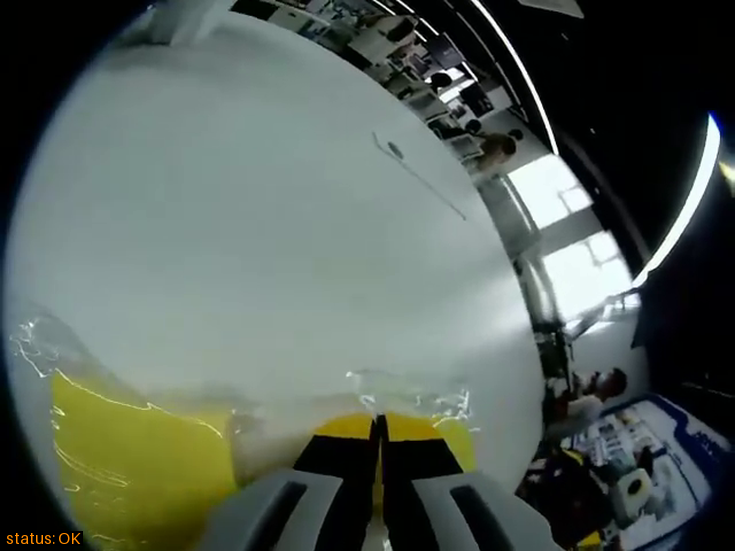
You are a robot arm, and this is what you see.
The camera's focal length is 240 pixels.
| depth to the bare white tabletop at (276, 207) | 14.9 cm |
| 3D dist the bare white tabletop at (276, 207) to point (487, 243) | 59.2 cm |
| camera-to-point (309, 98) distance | 23.7 cm |
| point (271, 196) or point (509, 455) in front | Point (271, 196) |
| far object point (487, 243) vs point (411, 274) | Point (487, 243) |
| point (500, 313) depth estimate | 44.9 cm |
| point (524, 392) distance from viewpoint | 43.0 cm |
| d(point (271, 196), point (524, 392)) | 55.0 cm |
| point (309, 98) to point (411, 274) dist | 28.3 cm |
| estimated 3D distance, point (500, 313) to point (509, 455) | 27.4 cm |
